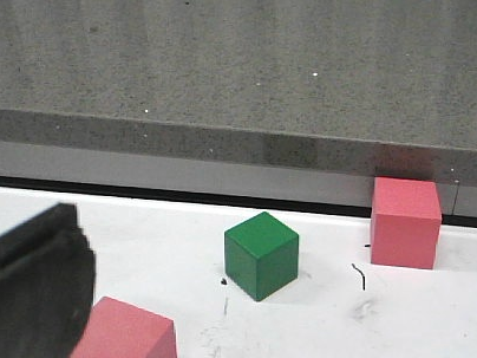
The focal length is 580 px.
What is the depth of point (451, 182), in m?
0.586
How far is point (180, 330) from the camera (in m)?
0.471
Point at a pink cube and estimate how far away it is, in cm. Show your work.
Position in the image: (405, 221)
Edge pixels: (401, 265), (409, 180)
Apparent span = sqrt((409 - 401)^2 + (265 - 180)^2) = 85 px
Physical span: about 8.1 cm
Depth = focal length * physical span / apparent span = 580 * 8.1 / 85 = 55.3 cm
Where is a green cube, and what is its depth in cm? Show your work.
Position in the image: (261, 251)
Edge pixels: (228, 275), (295, 232)
Apparent span = sqrt((295 - 228)^2 + (275 - 232)^2) = 80 px
Physical span: about 7.2 cm
Depth = focal length * physical span / apparent span = 580 * 7.2 / 80 = 52.2 cm
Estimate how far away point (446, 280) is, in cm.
53.8
